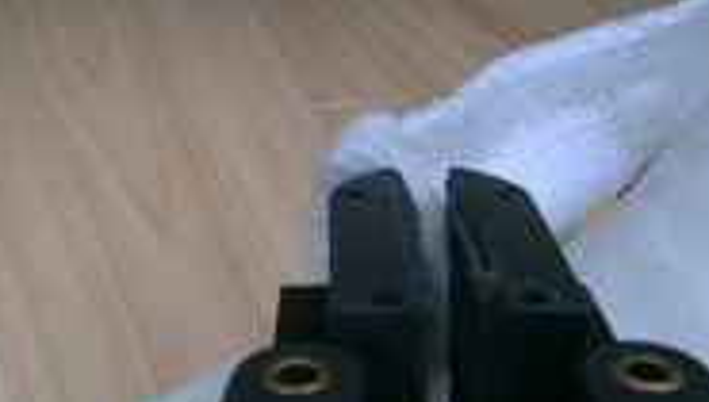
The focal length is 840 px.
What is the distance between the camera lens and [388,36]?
0.790 ft

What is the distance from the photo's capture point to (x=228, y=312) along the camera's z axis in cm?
18.4

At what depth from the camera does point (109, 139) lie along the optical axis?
0.672ft

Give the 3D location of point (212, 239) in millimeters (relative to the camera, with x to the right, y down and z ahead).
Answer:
(-33, 9, 194)

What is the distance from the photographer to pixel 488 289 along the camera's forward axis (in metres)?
0.081

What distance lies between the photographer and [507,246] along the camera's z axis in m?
0.086

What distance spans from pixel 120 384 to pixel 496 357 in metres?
0.114

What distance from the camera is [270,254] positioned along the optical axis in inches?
7.63

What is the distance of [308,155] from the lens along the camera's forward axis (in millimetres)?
212

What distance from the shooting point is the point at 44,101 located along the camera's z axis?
208mm

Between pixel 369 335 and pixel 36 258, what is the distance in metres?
0.129

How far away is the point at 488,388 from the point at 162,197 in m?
0.134

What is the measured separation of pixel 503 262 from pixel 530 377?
12mm

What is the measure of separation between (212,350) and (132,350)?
17mm

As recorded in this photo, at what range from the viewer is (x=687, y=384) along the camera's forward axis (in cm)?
6.8

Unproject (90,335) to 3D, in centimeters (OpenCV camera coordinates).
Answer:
(-5.6, 2.8, 17.6)

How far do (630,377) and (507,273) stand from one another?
16 mm

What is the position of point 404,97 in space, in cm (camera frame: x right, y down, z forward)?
(1.4, -2.8, 22.8)
